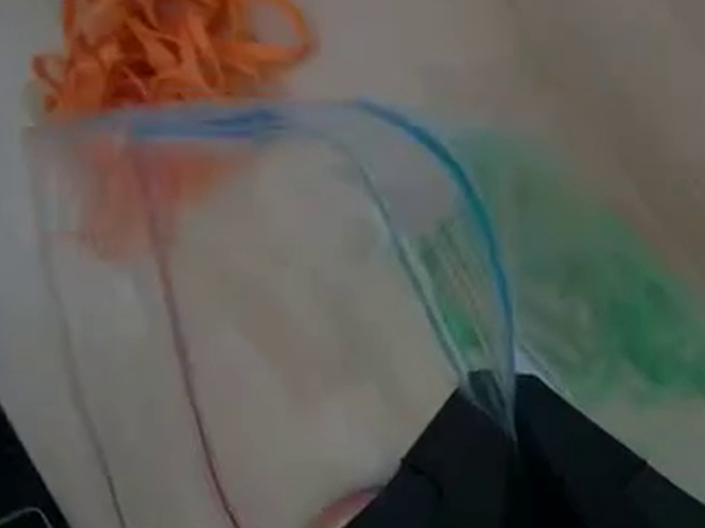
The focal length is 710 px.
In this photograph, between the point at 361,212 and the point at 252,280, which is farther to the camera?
the point at 252,280

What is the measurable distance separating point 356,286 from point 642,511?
23.9cm

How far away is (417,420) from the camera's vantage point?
29.0cm

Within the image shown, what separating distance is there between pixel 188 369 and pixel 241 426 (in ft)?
0.121

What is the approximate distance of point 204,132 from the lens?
1.054ft

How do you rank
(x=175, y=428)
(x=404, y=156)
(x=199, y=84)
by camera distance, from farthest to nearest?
(x=175, y=428)
(x=199, y=84)
(x=404, y=156)

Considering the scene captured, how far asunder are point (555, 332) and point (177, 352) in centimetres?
17.9

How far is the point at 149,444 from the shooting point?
1.170 ft

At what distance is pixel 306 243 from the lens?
305mm

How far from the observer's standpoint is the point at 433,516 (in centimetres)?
6.1

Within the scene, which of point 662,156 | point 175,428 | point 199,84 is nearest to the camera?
point 662,156

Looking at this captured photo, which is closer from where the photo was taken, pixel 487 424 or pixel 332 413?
pixel 487 424

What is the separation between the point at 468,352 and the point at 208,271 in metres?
0.126

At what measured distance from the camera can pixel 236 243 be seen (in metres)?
0.321

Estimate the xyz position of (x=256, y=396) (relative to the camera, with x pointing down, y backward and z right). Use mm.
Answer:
(60, -325, -42)

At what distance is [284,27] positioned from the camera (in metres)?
0.298

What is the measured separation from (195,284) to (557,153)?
17.3 cm

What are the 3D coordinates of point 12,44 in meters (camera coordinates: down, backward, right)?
(-0.108, -0.369, -0.166)

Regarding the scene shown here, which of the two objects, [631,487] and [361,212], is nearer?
[631,487]

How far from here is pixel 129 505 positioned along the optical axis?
367 millimetres

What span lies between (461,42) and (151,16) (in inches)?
5.30

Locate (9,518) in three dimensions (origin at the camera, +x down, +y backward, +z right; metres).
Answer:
(0.127, -0.369, -0.169)

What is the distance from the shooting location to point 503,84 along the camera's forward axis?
0.855ft
